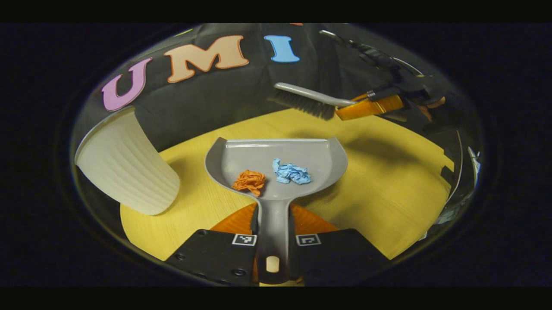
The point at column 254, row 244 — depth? 6.5 cm.
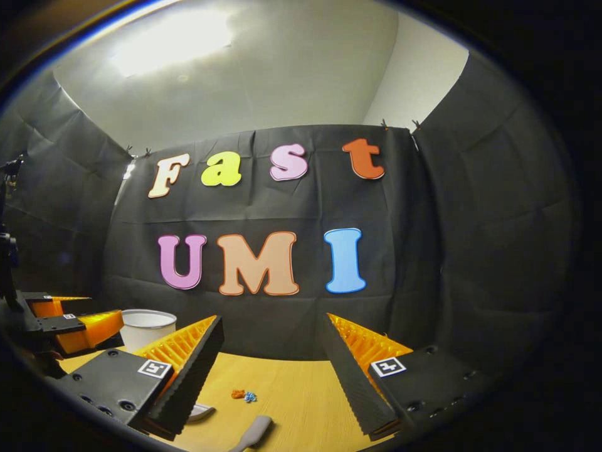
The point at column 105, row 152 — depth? 86.0 cm.
